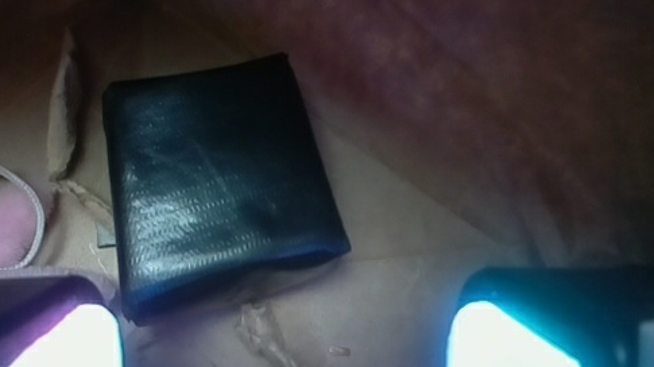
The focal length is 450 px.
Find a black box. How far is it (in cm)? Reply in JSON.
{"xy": [219, 177], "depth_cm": 8.8}
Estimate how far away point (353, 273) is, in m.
0.104
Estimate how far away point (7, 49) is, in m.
0.112
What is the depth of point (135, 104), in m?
0.094
